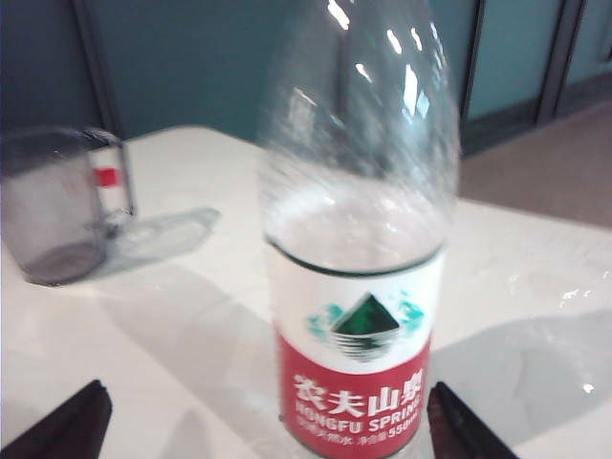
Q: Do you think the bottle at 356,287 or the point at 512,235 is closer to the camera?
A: bottle at 356,287
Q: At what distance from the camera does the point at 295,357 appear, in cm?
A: 15.5
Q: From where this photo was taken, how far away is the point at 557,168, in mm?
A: 2725
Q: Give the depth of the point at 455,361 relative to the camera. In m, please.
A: 0.269
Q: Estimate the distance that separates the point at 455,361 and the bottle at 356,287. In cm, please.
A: 17.1
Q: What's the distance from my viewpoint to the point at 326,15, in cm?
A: 12.3
